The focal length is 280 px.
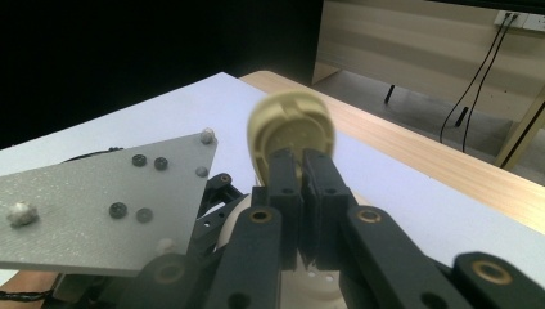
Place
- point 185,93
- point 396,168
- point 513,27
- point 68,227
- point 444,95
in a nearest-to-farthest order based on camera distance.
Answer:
point 68,227, point 396,168, point 185,93, point 513,27, point 444,95

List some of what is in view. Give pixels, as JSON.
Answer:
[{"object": "pale yellow round lid", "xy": [289, 119]}]

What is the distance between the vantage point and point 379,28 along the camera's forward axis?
1299 mm

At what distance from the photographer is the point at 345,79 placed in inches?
79.70

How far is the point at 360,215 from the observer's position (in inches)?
2.77

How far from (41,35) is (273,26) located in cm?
72.8

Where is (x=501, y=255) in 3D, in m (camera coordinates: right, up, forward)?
(0.191, -0.084, 0.230)

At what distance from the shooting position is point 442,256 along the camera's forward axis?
0.23 meters

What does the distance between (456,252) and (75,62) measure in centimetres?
77.8

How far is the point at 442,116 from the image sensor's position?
1.61 m

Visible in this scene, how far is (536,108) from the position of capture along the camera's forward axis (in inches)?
42.27

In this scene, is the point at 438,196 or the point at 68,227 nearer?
the point at 68,227

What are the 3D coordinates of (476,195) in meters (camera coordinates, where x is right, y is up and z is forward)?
(0.229, -0.046, 0.311)

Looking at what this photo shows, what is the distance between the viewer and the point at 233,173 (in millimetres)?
315

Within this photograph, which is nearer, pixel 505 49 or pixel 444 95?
pixel 505 49

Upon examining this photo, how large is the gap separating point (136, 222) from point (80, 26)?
0.72 m

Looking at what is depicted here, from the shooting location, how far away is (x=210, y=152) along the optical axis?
10.9 centimetres

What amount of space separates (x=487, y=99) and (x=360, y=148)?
1160 mm
